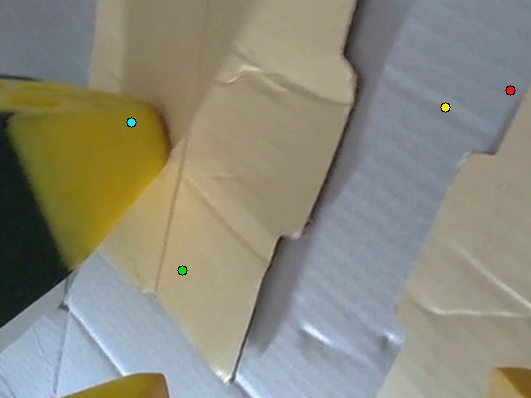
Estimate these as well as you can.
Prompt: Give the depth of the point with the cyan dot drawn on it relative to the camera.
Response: About 0.141 meters.

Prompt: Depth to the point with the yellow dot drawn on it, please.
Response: 0.096 meters.

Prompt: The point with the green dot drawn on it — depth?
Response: Estimated at 0.163 meters.

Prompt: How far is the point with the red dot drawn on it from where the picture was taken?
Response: Roughly 0.088 meters from the viewpoint.

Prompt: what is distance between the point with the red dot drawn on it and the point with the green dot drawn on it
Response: They're about 0.103 meters apart.

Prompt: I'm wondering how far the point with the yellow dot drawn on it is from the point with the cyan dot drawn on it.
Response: Estimated: 0.076 meters.

